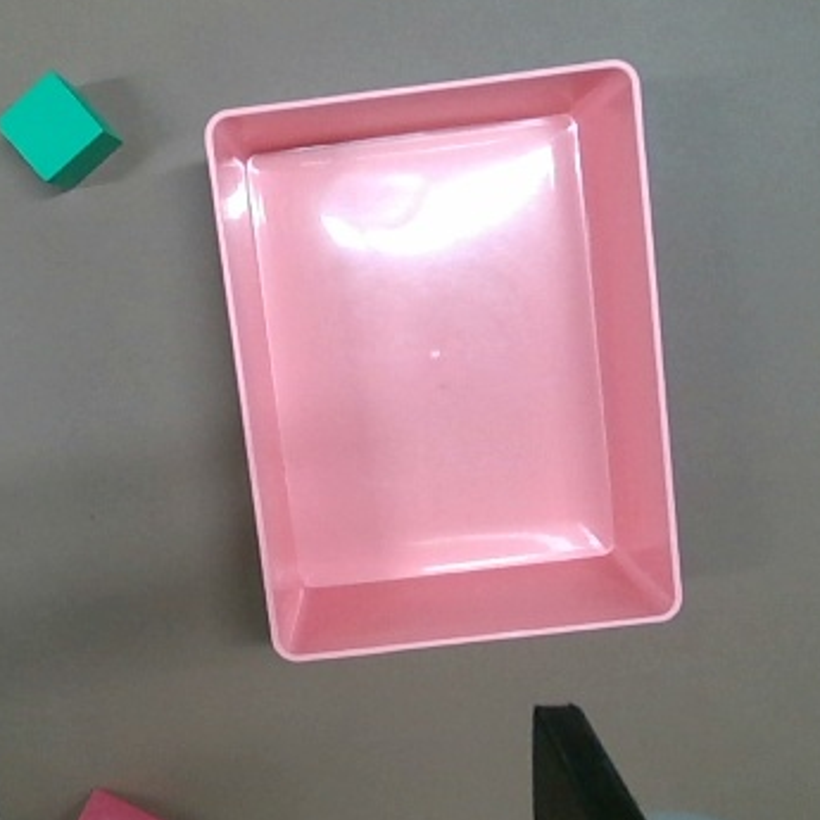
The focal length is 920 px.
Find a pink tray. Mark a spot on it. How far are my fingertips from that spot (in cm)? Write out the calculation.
Where the fingertips would meet: pixel (263, 721), depth ≈ 16.4 cm
Pink tray: pixel (438, 246), depth ≈ 60.8 cm
Ahead = object depth − fingertip depth = 60.8 − 16.4 = 44.4 cm
Right of the fingertips ≈ 8.6 cm
Down from the fingertips ≈ -15.2 cm
Total distance = √(ahead² + right² + down²) = √(44.4² + 8.6² + (-15.2)²) = 47.7 cm
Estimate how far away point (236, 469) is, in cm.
63.3
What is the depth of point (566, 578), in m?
0.606
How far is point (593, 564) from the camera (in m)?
0.620
